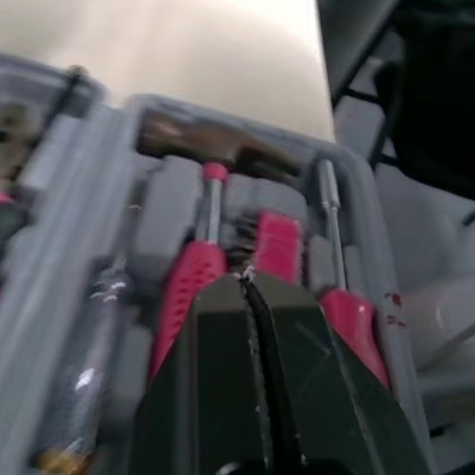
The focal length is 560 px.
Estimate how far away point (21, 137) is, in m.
0.220
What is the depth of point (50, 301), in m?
0.166
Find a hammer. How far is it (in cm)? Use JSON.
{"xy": [208, 140], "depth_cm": 24.8}
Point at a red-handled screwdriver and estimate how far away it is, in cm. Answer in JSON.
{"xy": [349, 313], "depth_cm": 18.4}
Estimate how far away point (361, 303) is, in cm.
18.8
